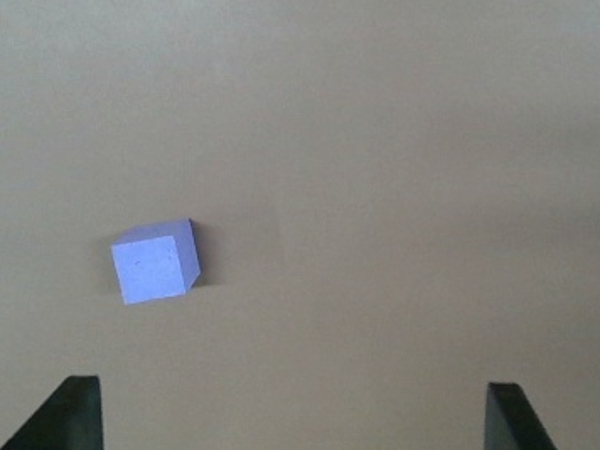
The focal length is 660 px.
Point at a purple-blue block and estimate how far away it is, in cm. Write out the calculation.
Position in the image: (155, 258)
Edges: (116, 268), (196, 253)
Size in pixels = √((196 - 116)² + (268 - 253)²) = 81 px
Physical size ≈ 7.6 cm
Depth = focal length × physical size / size in pixels = 660 × 7.6 / 81 = 61.9 cm
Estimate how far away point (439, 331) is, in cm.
67.3
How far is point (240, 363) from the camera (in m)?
0.689
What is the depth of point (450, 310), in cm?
66.9
